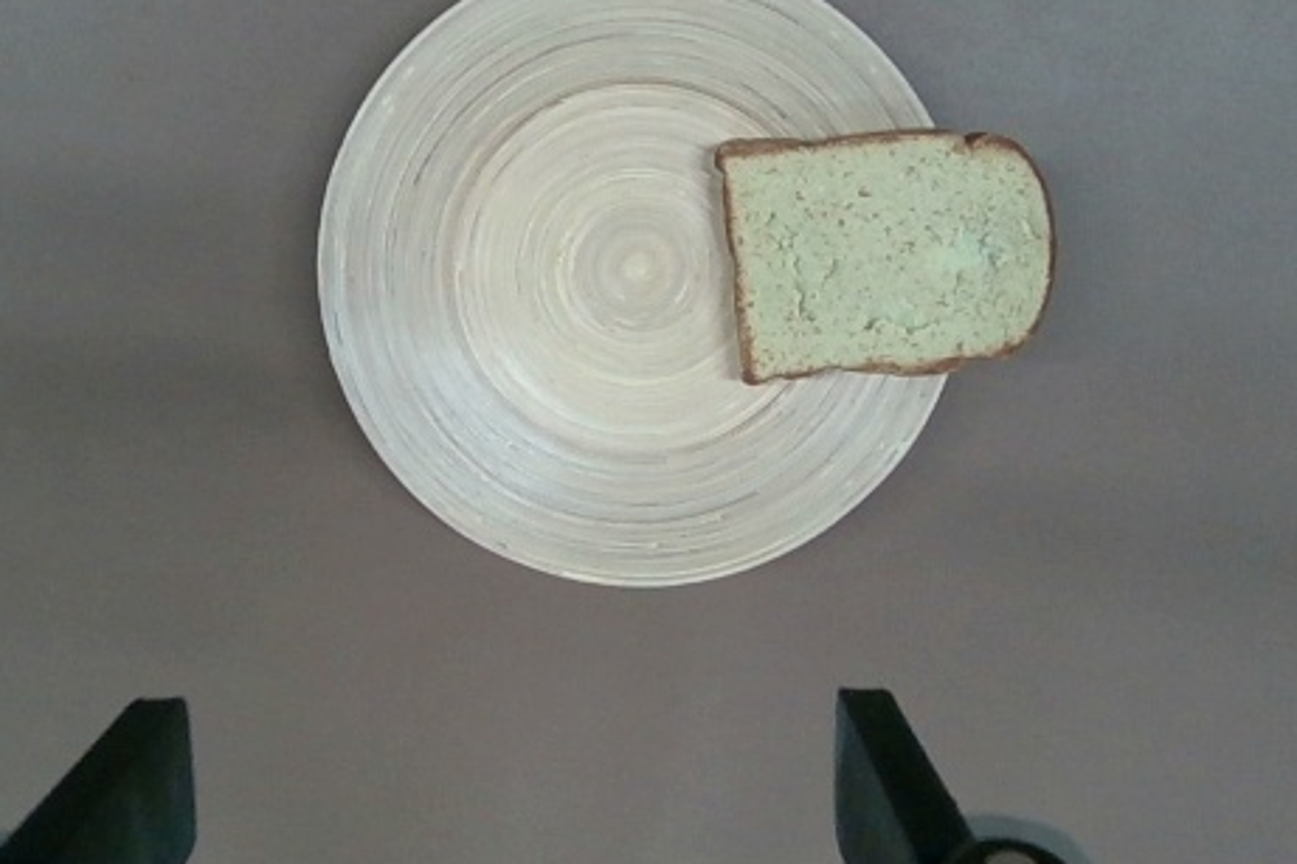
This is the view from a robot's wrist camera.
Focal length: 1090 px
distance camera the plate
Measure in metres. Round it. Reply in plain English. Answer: Estimated at 0.52 meters.
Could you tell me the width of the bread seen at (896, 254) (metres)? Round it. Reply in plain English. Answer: Close to 0.14 meters.
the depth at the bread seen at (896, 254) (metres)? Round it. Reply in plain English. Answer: Approximately 0.48 meters.
